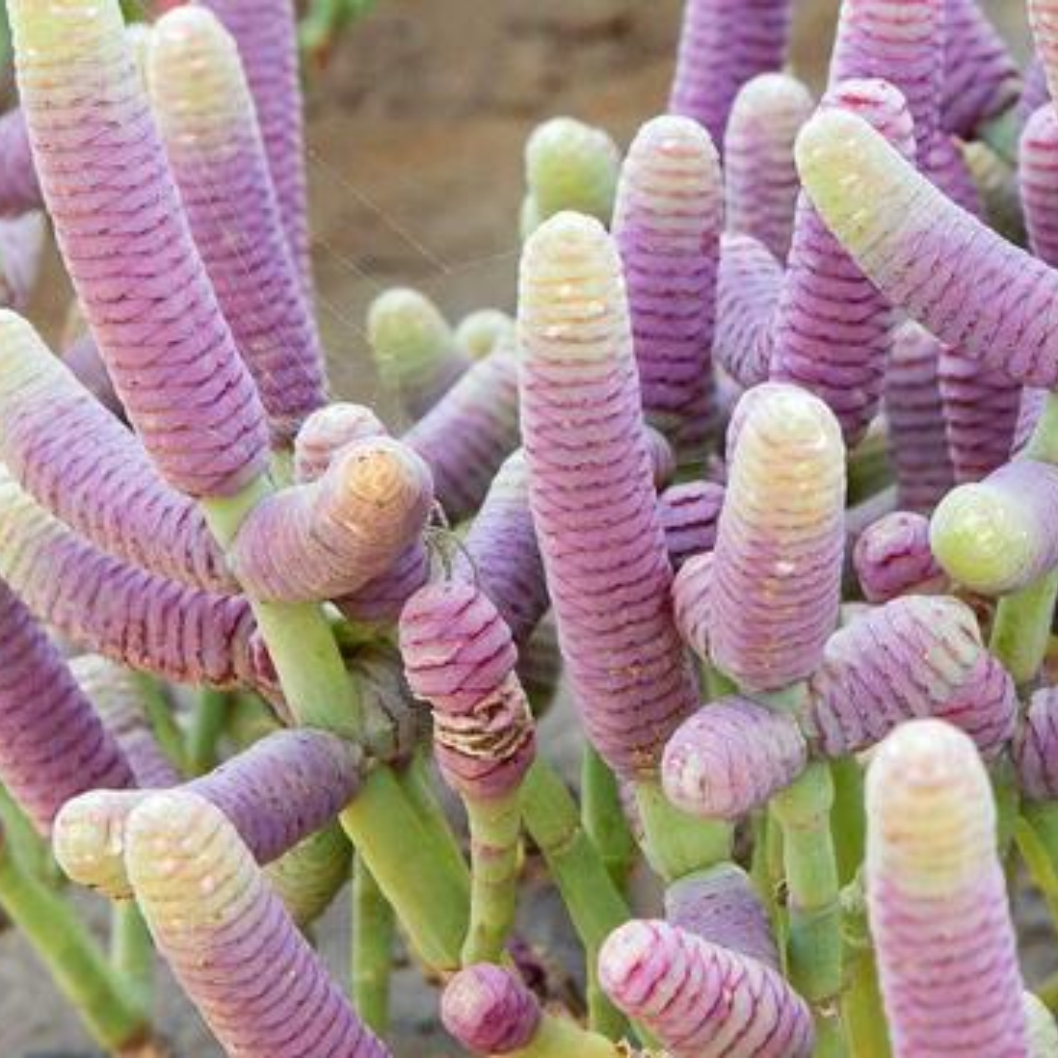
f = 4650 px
### Identify whichever of the upright stem at x=67, y=955 and the ridged stem segment at x=596, y=492 lies farther from the camera.
the upright stem

### The ridged stem segment at x=596, y=492: how long? Roughly is fine.
about 0.03 metres

### the ridged stem segment at x=596, y=492 broader than 0.02 metres
Answer yes or no.
no

